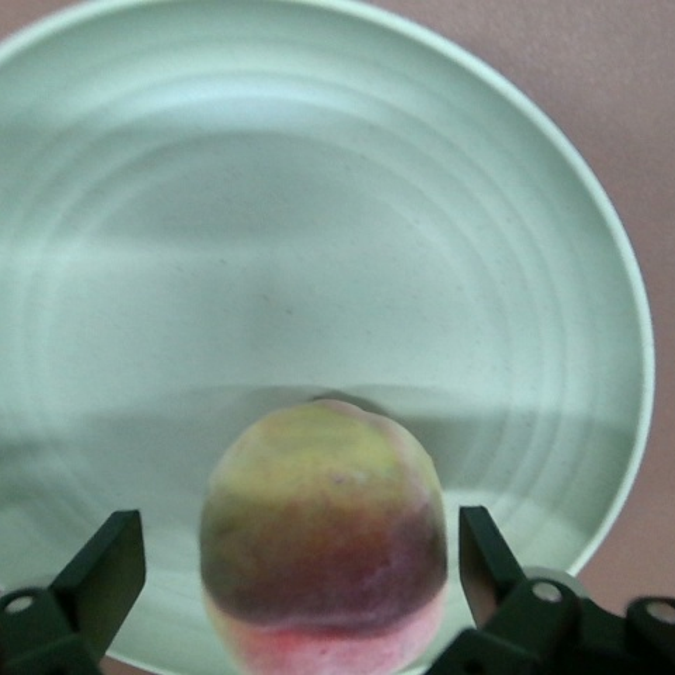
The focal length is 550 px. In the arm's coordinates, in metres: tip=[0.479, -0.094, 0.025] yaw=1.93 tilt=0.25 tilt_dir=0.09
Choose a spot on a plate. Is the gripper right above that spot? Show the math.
Plate: at (177, 221)
Spot straight below the gripper: (303, 537)
Error right in the image ≈ -0.034 m
Error up in the image ≈ 0.091 m
Image right, in the arm's axes = (cos(yaw), sin(yaw)) = (cos(1.93), sin(1.93)) = (-0.352, 0.936)
Image up, in the arm's axes = (-sin(yaw), cos(yaw)) = (-0.936, -0.352)
Move = error right * image right + error up * image up = -0.034 * (-0.352, 0.936) + 0.091 * (-0.936, -0.352) = (-0.073, -0.064) m
New position = tip + move = (0.479, -0.094) + (-0.073, -0.064) = (0.406, -0.158) m
Length of the move = sqrt((-0.073)^2 + (-0.064)^2) = 0.097 m
Lined up (within 0.02 m)? 0.097 >= 0.02, so no
